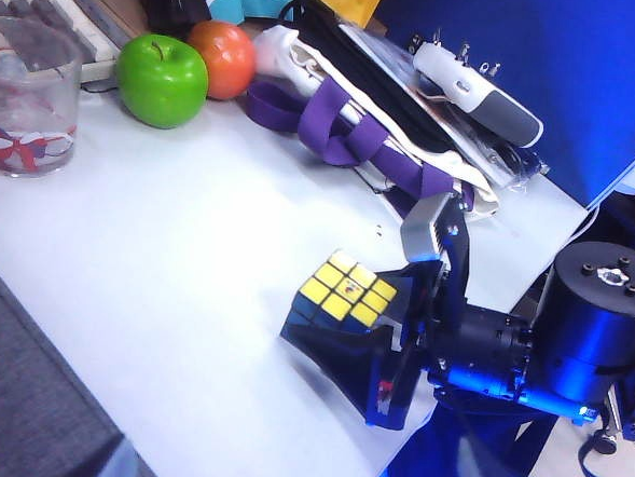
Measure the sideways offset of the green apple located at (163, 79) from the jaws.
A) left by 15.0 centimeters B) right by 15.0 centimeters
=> A) left by 15.0 centimeters
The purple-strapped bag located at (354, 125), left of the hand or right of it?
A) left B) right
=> B) right
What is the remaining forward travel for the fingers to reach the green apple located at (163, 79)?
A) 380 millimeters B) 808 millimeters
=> A) 380 millimeters
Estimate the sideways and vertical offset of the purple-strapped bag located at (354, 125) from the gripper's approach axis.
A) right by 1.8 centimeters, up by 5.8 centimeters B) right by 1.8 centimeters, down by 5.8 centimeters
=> B) right by 1.8 centimeters, down by 5.8 centimeters
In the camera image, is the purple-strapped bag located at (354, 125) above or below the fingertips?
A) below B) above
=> B) above
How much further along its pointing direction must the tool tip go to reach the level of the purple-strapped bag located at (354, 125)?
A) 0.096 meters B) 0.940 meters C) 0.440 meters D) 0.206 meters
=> C) 0.440 meters
